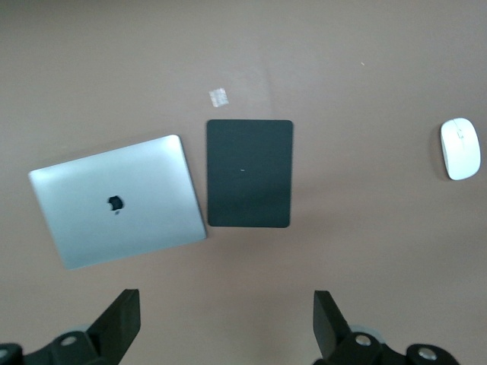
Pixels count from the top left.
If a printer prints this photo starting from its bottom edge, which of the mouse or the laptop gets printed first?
the laptop
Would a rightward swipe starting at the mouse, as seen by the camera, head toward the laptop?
no
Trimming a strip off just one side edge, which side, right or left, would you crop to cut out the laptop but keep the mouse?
left
